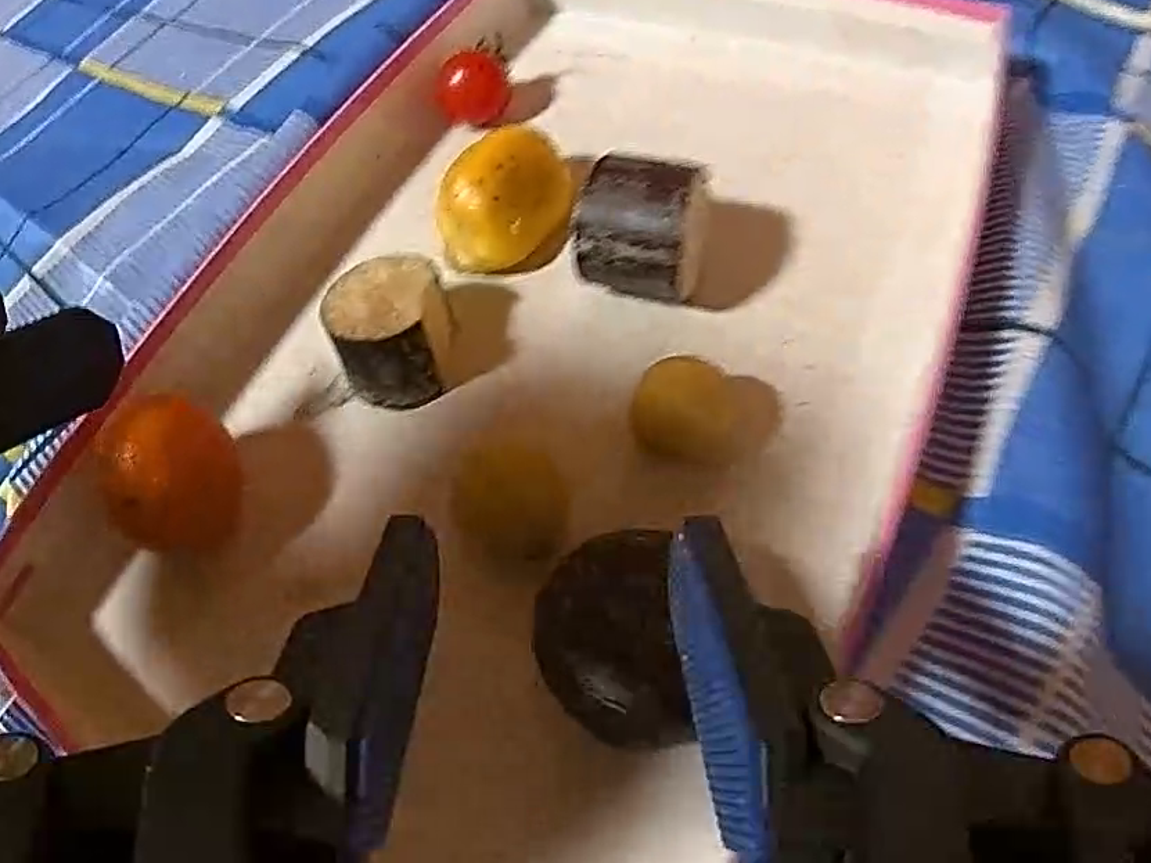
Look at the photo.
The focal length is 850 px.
If the orange at (166, 460) were stacked directly on top of the small tan round fruit at (682, 398), which way would the orange at (166, 460) have to shift sideways in the image: left or right? right
Using top-left origin pixel coordinates, which of the small tan round fruit at (682, 398) or the dark shell-like fruit at (605, 648) has the minimum vertical coordinate? the small tan round fruit
If you cut out the small tan round fruit at (682, 398) and the orange at (166, 460) and pasted them in a row keeping their left-to-right order, which would be leftmost, the small tan round fruit at (682, 398) or the orange at (166, 460)? the orange
